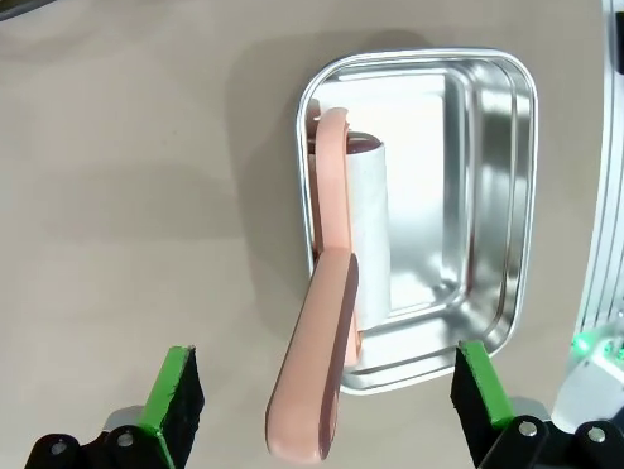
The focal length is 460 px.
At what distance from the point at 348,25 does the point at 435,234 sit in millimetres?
141

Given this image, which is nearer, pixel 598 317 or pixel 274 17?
pixel 274 17

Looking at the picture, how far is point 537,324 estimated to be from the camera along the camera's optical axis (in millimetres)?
348

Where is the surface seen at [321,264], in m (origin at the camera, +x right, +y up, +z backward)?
(0.004, -0.013, -0.195)

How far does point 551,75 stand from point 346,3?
150mm

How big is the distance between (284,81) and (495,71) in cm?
11.3

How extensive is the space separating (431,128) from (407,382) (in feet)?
0.498

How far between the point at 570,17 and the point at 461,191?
0.149 meters

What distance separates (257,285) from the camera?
0.276 m

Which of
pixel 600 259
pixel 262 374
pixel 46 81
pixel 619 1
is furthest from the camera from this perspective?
pixel 600 259

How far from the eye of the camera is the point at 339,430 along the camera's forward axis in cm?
33.8

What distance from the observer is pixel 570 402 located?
1.911 ft

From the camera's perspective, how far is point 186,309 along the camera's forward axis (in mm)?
271

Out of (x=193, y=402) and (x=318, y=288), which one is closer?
(x=193, y=402)

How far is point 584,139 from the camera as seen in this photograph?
0.961 ft

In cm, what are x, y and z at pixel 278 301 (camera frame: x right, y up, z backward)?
(-2.1, -4.2, -28.3)

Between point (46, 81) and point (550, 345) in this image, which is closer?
point (46, 81)

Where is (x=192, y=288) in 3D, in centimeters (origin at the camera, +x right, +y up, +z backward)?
(-7.2, -3.3, -26.8)

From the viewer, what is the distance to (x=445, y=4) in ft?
0.779

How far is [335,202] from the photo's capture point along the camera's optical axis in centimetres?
20.2

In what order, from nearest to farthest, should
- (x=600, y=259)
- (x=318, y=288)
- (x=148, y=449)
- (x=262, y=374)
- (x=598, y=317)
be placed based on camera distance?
(x=148, y=449) → (x=318, y=288) → (x=262, y=374) → (x=600, y=259) → (x=598, y=317)

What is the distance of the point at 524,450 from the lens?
0.083 m

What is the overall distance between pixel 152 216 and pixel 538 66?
0.261 metres
